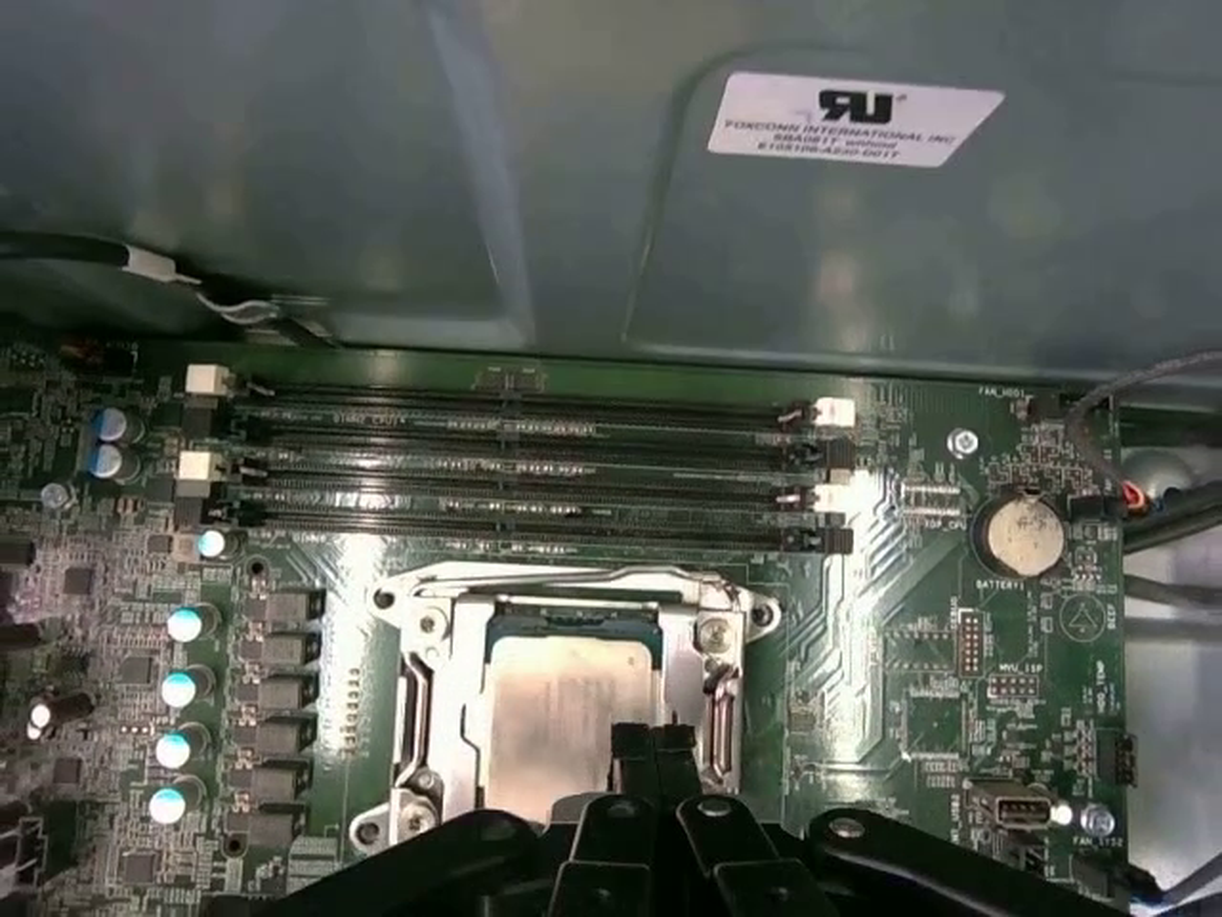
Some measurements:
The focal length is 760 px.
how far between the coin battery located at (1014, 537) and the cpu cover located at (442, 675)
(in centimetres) ~14.6 centimetres
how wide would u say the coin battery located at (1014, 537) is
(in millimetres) 23 millimetres
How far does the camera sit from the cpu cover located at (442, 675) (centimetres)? Approximately 18.0 centimetres.
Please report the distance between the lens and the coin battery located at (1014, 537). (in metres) It's 0.189 metres away.
